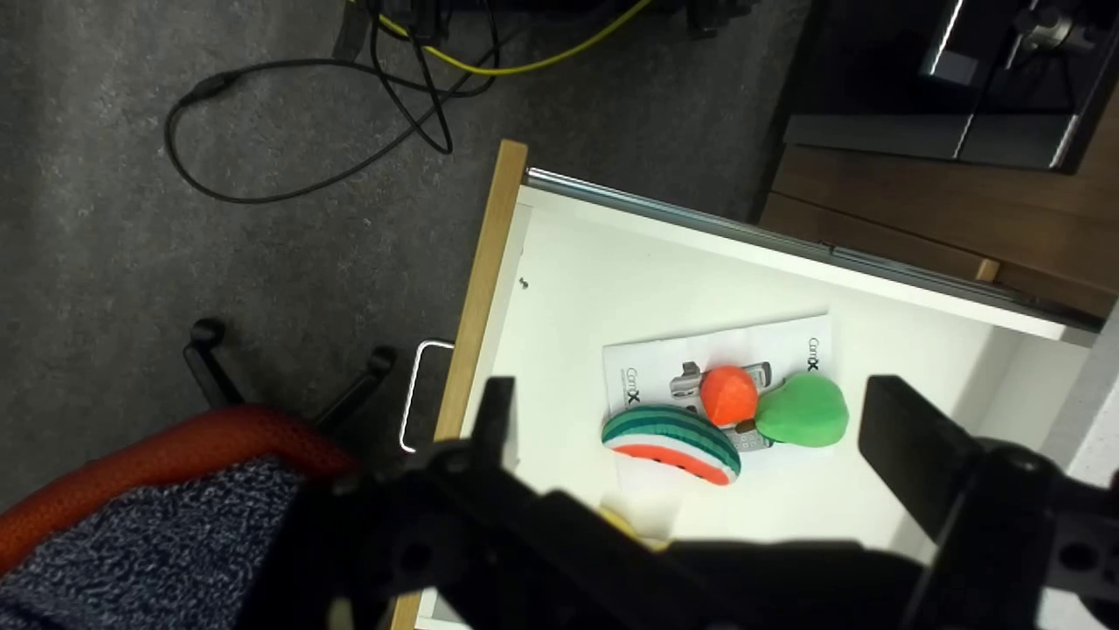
in this photo, which way does the green plush pear have to slide to end up at the drawer located at (568, 289): right or left? -> Left.
Compared to the drawer located at (568, 289), which way vertically is the plush watermelon slice in the image, down or up? -> Down.
Regarding the picture, is the drawer located at (568, 289) down or up from the red plush fruit located at (728, 395)? -> Up.
left or right: which way should the red plush fruit located at (728, 395) move to be centred horizontally in the shot? -> Left.
